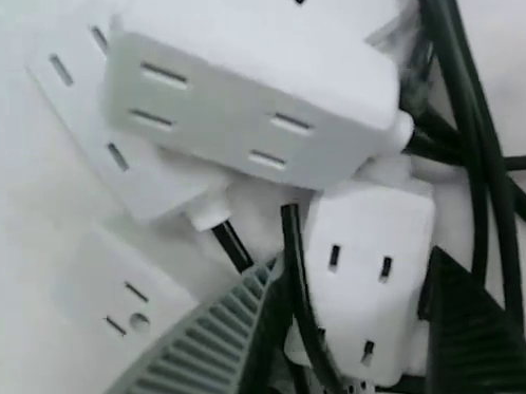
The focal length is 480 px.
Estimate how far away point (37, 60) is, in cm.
10.1
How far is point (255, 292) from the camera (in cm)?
10.9
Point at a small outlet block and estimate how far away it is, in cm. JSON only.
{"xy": [363, 299], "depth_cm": 10.9}
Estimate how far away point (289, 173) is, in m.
0.097
